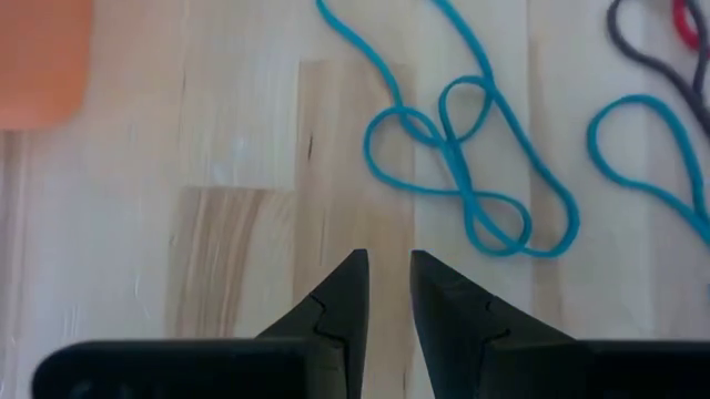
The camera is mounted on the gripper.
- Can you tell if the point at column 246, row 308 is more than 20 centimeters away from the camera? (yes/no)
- no
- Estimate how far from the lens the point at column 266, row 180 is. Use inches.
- about 5.1 inches
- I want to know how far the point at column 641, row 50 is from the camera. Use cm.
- about 13.9 centimeters
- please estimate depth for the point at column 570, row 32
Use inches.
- about 5.4 inches
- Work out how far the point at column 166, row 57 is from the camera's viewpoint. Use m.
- about 0.130 meters
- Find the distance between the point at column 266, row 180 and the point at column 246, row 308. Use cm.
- about 4.6 centimeters
